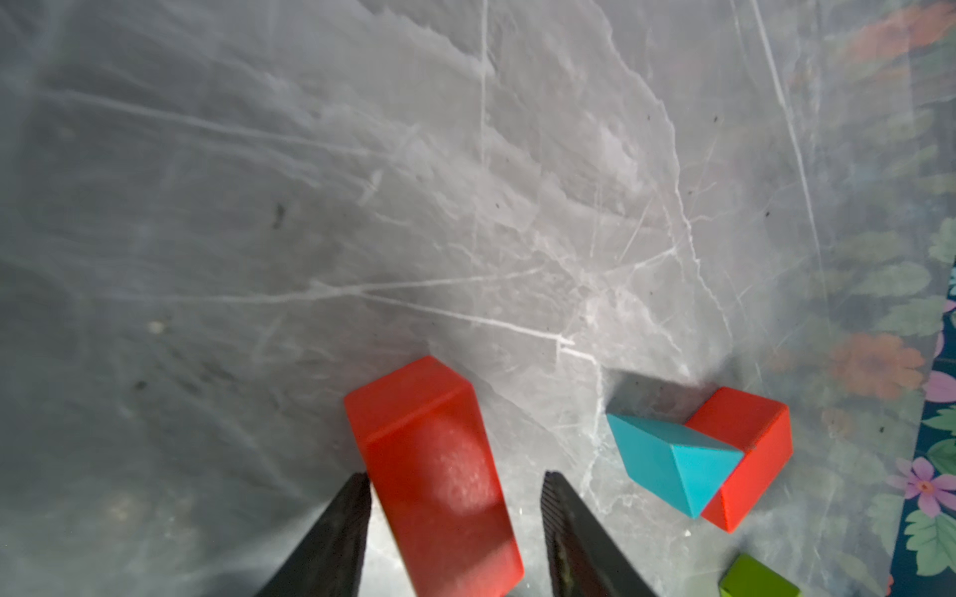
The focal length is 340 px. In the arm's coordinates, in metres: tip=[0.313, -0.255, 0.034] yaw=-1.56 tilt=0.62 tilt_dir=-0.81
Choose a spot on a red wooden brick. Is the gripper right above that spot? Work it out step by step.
Red wooden brick: at (413, 413)
Spot straight below the gripper: (468, 487)
Error right in the image: about -0.019 m
Error up in the image: about 0.026 m
Image right, in the arm's axes = (cos(yaw), sin(yaw)) = (cos(-1.56), sin(-1.56)) = (0.011, -1.000)
Image up, in the arm's axes = (-sin(yaw), cos(yaw)) = (1.000, 0.011)
Move = error right * image right + error up * image up = -0.019 * (0.011, -1.000) + 0.026 * (1.000, 0.011) = (0.026, 0.019) m
Target = tip + move = (0.313, -0.255) + (0.026, 0.019) = (0.339, -0.236) m
Distance to move = sqrt(0.026^2 + 0.019^2) = 0.032 m
Lined up (within 0.02 m)? 0.032 >= 0.02, so no
